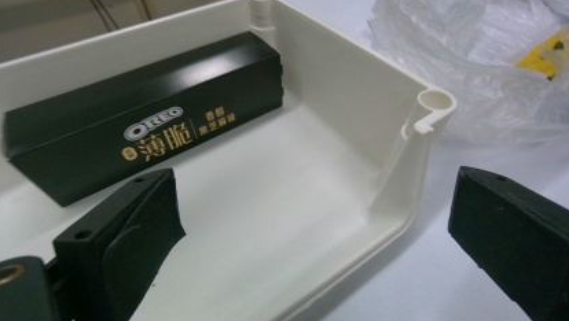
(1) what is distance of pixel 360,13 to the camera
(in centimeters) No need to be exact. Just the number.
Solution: 39
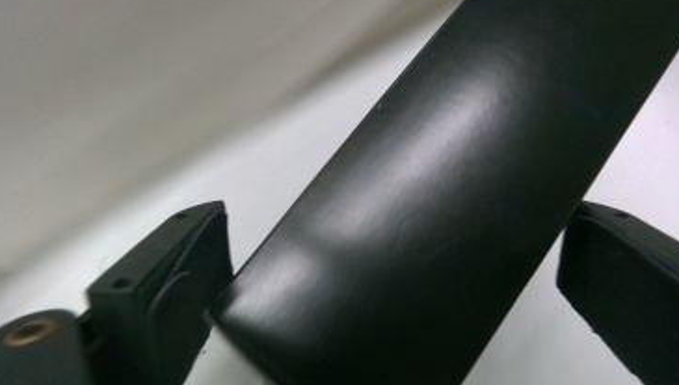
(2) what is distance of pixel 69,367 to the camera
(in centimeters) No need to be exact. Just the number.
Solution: 5
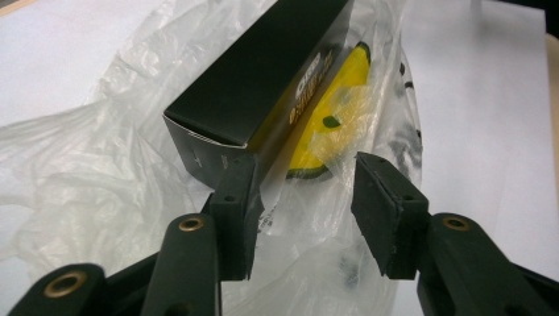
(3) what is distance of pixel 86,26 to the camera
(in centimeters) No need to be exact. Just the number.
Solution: 28
